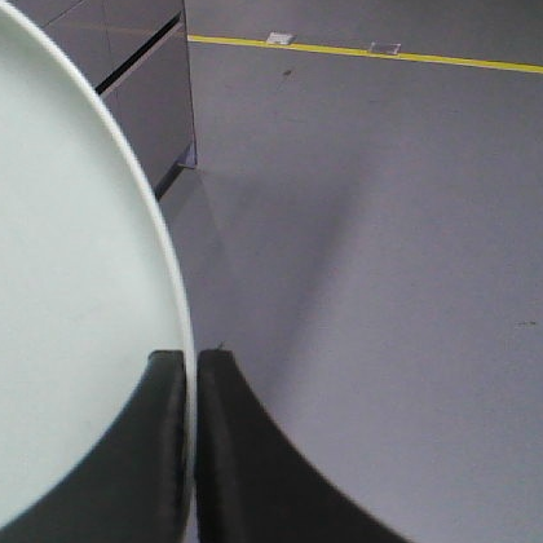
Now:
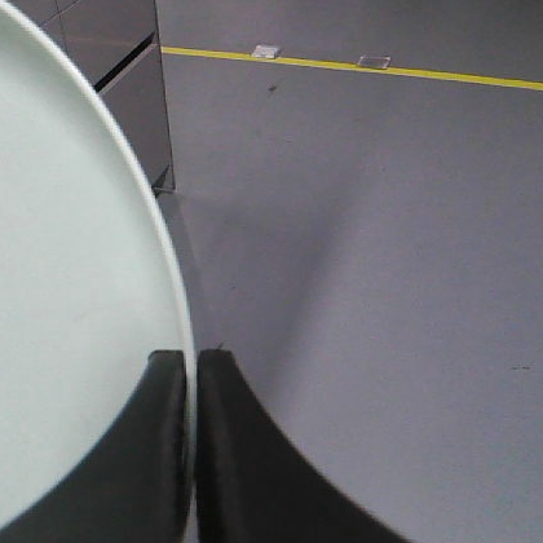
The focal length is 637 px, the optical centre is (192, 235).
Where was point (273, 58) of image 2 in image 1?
[286, 45]
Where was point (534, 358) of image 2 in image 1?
[538, 315]
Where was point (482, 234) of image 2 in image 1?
[490, 205]
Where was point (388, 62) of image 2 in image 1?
[398, 48]
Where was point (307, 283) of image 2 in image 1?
[324, 249]
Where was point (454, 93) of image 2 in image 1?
[462, 77]
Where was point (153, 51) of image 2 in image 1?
[179, 30]
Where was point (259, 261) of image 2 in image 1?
[278, 230]
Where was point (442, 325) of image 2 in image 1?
[452, 285]
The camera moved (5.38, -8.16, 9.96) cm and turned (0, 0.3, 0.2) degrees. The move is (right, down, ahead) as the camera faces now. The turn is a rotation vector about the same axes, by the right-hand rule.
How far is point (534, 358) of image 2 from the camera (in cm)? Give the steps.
In image 1: (538, 315)
Lens distortion: small
With the camera's turn undone = (538, 315) rotated by (0, -0.3, -0.2) degrees = (534, 314)
Disparity in y = 314 - 358 = -44 px
Pixels from centre = 314 - 235 = 79 px
Depth = (focal length · move down - pixels from centre · move ahead) / disparity = (637 · (-8.16) - 79 · 9.96) / (-44) = (-5197.92 - 786.84) / (-44) = -5984.76 / (-44) = 136.0 cm
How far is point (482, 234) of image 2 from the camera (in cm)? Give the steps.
In image 1: (490, 205)
Lens distortion: small
With the camera's turn undone = (490, 205) rotated by (0, -0.3, -0.2) degrees = (486, 204)
Disparity in y = 204 - 234 = -30 px
Pixels from centre = 204 - 235 = -31 px
Depth = (focal length · move down - pixels from centre · move ahead) / disparity = (637 · (-8.16) - (-31) · 9.96) / (-30) = (-5197.92 - (-308.76)) / (-30) = -4889.16 / (-30) = 163.0 cm
